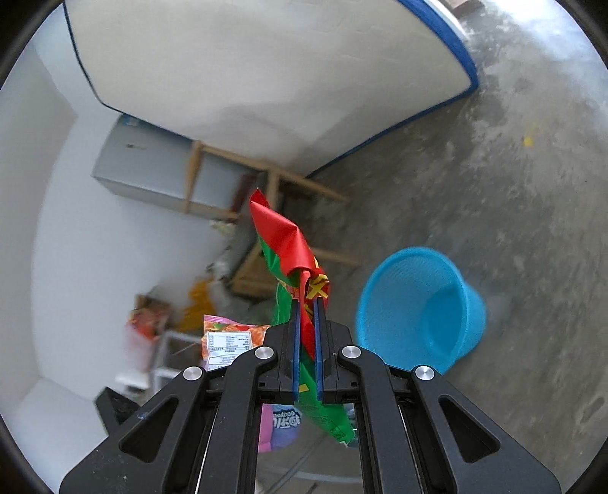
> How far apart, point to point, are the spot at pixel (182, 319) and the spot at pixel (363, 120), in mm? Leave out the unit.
1883
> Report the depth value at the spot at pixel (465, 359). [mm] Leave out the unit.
385
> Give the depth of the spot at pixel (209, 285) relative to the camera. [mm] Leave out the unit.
1445
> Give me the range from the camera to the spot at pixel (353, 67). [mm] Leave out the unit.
583
